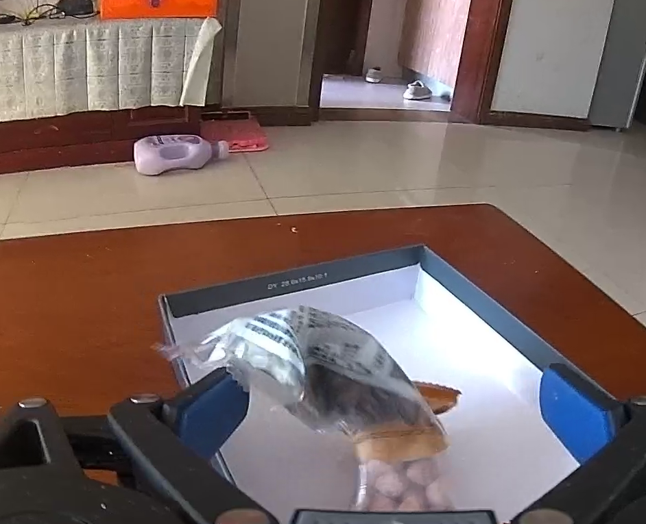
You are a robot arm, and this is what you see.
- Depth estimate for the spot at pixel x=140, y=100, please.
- Along the camera's viewing axis, the spot at pixel x=140, y=100 is 5.2 ft out.
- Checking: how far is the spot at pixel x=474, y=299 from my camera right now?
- The spot at pixel x=474, y=299 lies at roughly 0.9 ft from the camera.
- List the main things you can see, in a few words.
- Gripper, open box, plastic packaging, table, purple bottle, shoes, doorway
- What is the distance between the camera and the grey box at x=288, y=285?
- By my estimate, the grey box at x=288, y=285 is 0.9 ft from the camera.
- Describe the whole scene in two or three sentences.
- A black gripper with blue pads reaches over an open box with a white interior on a reddish-brown table, with clear plastic packaging in view at the box. Behind the table is a tiled floor with a purple bottle lying on its side near a cloth-covered piece of furniture. An open doorway in the background shows a pair of light-coloured shoes on the floor.
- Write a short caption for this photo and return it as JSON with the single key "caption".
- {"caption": "A gripper over an open box holding clear plastic packaging on a brown table"}
